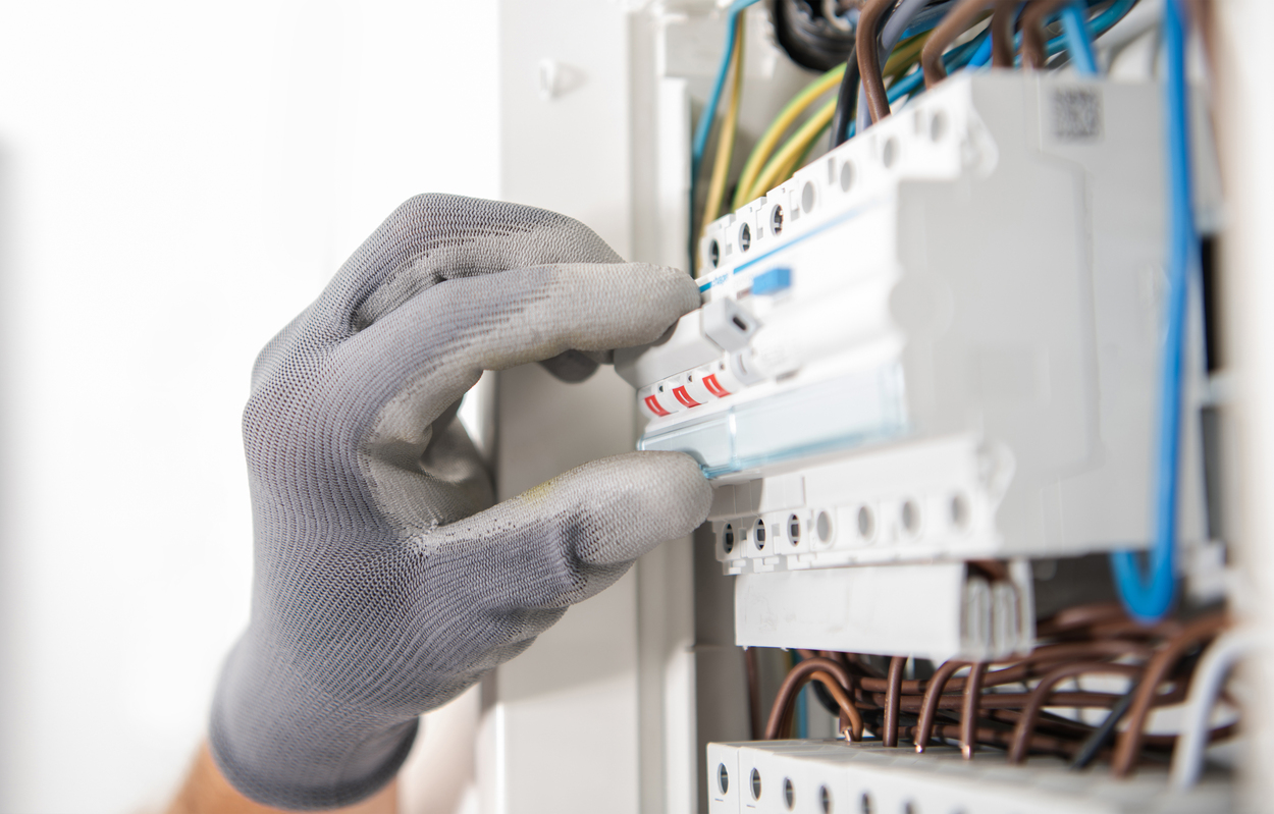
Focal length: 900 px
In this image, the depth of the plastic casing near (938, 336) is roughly 20.1 cm.
